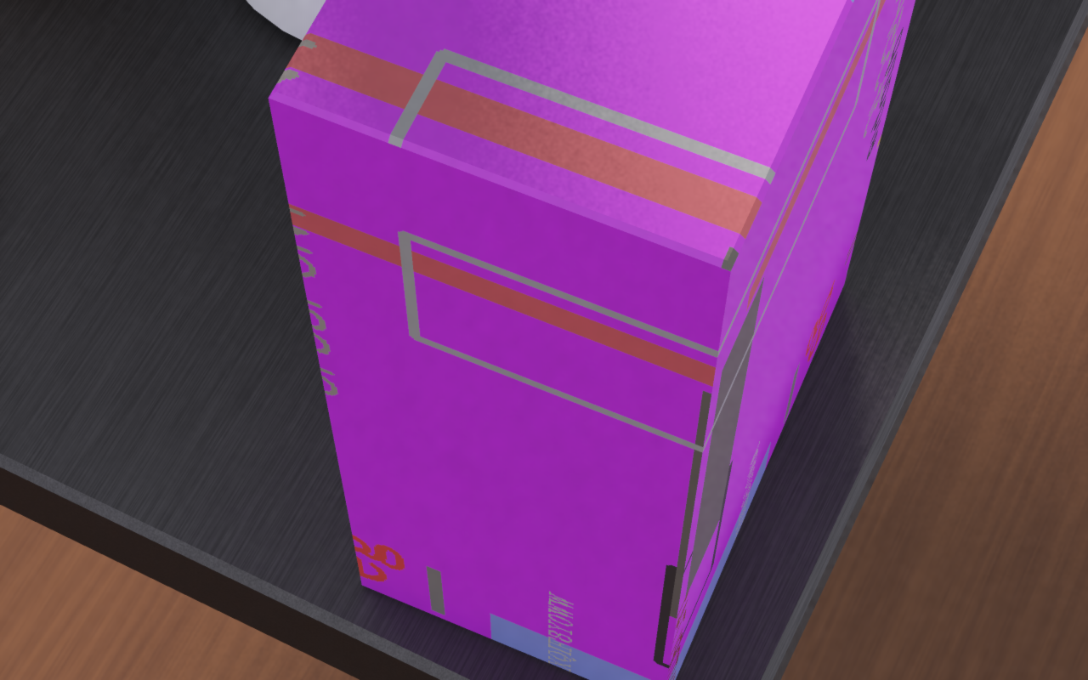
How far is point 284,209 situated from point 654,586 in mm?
145

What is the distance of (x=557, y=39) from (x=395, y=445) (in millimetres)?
101

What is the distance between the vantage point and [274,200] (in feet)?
1.572

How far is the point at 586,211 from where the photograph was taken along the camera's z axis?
10.94 inches

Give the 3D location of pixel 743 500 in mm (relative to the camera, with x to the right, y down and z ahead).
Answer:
(38, 30, 425)

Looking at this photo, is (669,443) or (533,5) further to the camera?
(669,443)

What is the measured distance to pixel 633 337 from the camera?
30.0 centimetres

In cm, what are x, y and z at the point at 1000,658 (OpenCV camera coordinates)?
(28.3, 19.7, 138.5)

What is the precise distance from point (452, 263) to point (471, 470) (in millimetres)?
68

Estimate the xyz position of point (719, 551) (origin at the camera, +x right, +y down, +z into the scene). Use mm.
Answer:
(33, 39, 416)

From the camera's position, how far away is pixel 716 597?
1.435ft

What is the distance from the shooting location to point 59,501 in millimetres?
453

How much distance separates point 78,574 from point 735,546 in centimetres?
102.8

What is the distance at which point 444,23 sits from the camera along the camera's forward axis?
0.953 ft

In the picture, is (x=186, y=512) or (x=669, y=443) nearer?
(x=669, y=443)

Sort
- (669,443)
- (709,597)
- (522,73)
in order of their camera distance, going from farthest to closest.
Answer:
(709,597)
(669,443)
(522,73)

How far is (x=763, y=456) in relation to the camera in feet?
1.419

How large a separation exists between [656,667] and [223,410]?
10.9 cm

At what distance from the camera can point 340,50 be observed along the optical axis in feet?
0.947

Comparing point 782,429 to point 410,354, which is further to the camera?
point 782,429

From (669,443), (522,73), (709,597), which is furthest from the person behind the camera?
(709,597)

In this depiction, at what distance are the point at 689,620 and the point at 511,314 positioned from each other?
0.118 metres

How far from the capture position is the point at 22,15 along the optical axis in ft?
1.645
